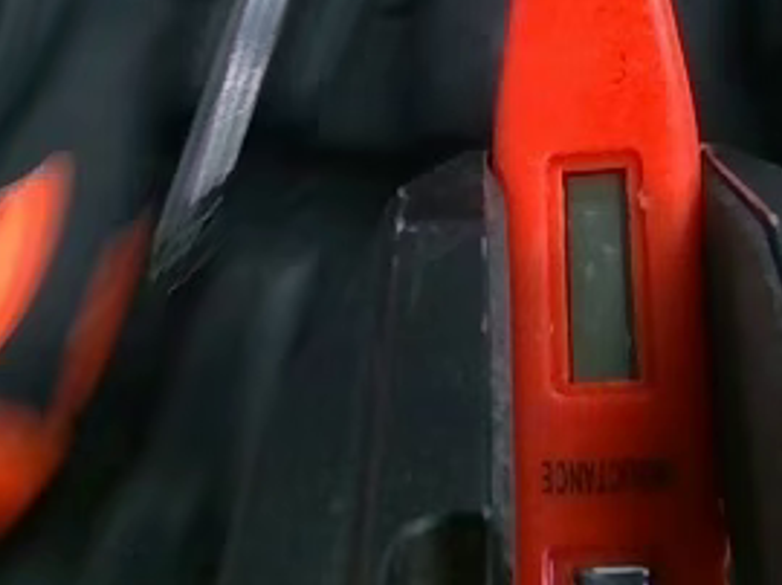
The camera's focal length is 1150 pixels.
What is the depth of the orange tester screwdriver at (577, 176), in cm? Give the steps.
Physical span ≈ 1.5 cm
Endpoints: (496, 179), (699, 174)
Apparent span = √((699 − 496)² + (179 − 174)²) = 203 px
Distance = focal length × physical span ÷ apparent span = 1150 × 1.5 ÷ 203 = 8.5 cm
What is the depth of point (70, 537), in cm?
13.7
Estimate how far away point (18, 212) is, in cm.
15.1
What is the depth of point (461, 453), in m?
0.06
